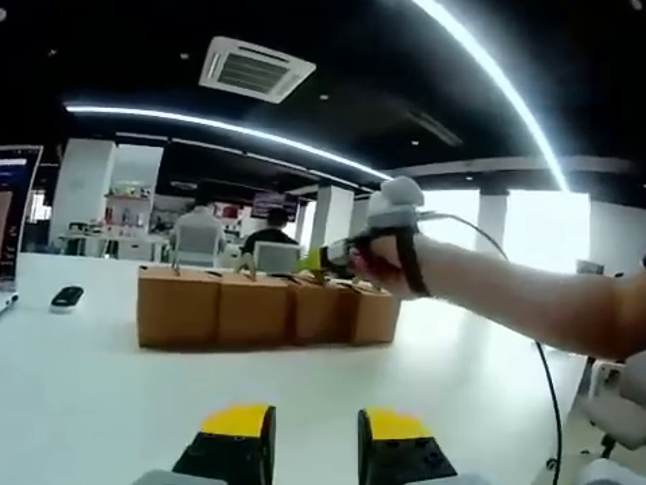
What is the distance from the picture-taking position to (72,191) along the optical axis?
332.5 centimetres

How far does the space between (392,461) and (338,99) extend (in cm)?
342.9

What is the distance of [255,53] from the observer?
195.7 cm

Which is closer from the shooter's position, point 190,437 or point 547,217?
point 190,437

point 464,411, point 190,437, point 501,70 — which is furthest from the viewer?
point 501,70

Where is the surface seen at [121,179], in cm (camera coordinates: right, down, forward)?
(-279.0, -98.3, 321.0)

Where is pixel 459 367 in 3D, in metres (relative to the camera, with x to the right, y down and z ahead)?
(0.212, 0.182, 0.367)

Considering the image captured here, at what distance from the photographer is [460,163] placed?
4.06 metres

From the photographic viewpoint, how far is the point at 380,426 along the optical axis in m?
0.08

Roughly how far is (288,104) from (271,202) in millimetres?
1297

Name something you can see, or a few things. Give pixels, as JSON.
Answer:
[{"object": "white tabletop", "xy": [73, 404]}]

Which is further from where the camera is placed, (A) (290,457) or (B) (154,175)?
(B) (154,175)

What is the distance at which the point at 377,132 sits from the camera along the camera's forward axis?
3.74 meters

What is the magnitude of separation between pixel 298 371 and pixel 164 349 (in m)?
0.16

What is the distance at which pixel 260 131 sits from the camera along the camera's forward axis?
388.6 cm

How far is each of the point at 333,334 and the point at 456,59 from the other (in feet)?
8.66

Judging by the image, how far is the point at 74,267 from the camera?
60.1 centimetres

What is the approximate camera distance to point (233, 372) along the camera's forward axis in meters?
0.26
